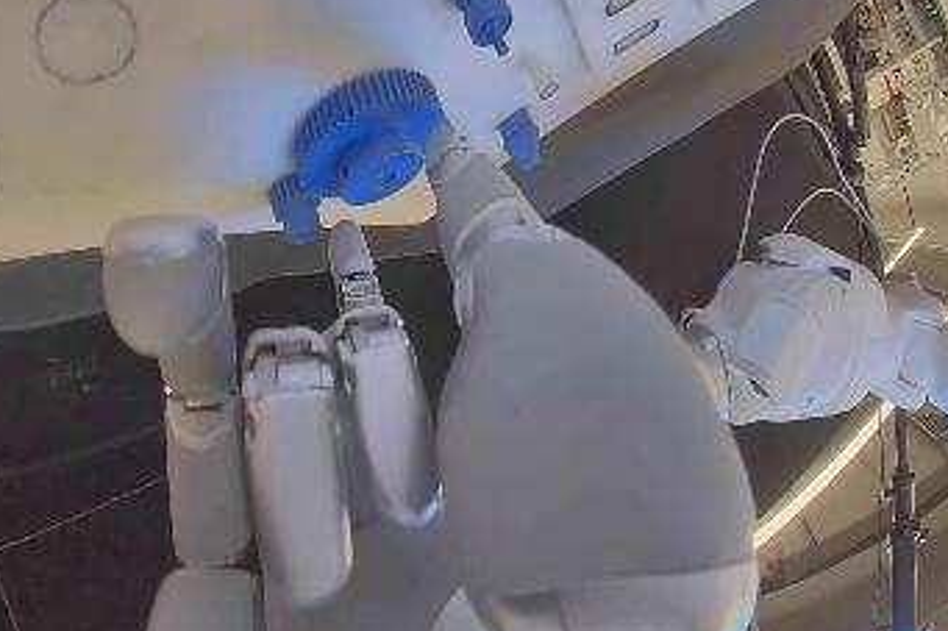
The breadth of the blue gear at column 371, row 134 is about 2.1 in.
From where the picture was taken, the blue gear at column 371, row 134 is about 4.8 in away.
